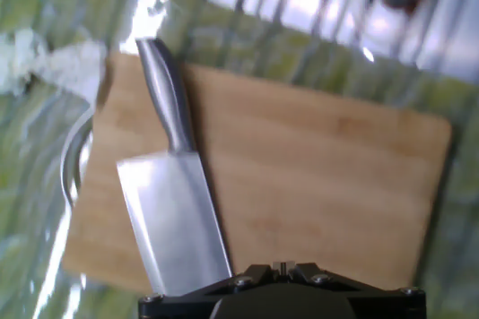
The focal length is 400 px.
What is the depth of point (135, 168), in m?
0.39
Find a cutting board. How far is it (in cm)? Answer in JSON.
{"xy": [324, 161], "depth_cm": 37.4}
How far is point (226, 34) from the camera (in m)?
0.40
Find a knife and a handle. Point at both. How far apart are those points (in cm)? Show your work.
Knife: pixel (162, 177), depth ≈ 38.3 cm
Handle: pixel (164, 81), depth ≈ 36.5 cm
Gap in the image plane ≈ 8.8 cm
Depth gap = 38.3 - 36.5 = 1.8 cm
Straight-line distance = √(gap in the image plane² + depth gap²) = √(8.8² + 1.8²) = 9.0 cm
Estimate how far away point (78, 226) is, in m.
0.40
